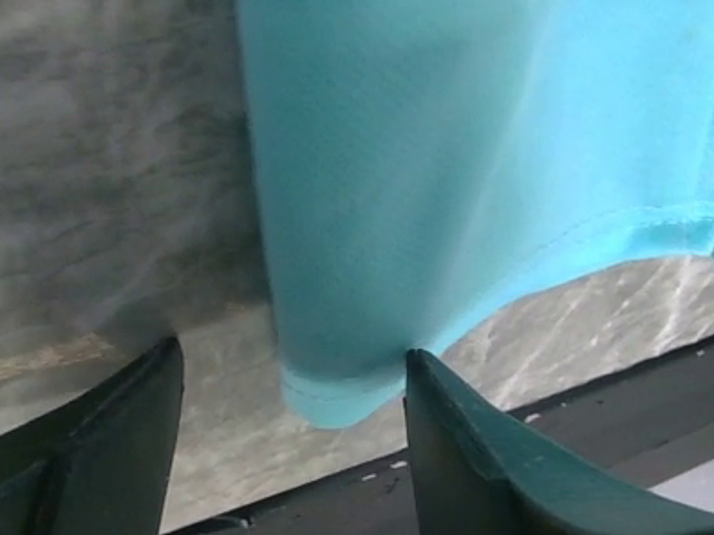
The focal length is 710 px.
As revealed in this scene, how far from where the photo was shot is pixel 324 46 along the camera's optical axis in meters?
0.10

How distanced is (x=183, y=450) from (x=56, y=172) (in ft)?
0.29

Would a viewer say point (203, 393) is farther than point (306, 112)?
Yes

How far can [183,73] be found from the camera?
0.11 metres

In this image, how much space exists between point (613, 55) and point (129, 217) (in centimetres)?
9.3

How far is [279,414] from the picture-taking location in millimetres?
182

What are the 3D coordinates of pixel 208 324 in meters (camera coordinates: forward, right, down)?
(0.147, -0.031, 0.012)

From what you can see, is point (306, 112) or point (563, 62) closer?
point (306, 112)

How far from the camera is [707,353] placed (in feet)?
0.92

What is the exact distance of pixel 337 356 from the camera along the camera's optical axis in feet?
0.47

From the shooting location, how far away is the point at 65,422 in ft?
0.32

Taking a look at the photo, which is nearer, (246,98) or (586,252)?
(246,98)

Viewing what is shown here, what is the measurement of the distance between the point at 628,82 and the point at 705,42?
1.6 centimetres

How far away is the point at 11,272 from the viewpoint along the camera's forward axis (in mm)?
117

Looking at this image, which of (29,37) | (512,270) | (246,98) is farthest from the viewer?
(512,270)

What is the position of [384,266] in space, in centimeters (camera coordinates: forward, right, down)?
(13.3, 0.5, 0.0)

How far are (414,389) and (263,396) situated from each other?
55 mm

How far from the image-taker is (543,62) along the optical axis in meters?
0.12

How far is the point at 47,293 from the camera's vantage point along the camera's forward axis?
0.12m

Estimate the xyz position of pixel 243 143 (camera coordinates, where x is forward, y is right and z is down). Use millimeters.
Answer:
(121, -20, -21)

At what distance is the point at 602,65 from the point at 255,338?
3.53 inches

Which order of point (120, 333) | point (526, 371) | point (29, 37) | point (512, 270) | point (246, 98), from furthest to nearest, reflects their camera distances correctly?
point (526, 371) → point (512, 270) → point (120, 333) → point (246, 98) → point (29, 37)

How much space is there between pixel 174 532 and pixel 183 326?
85 mm
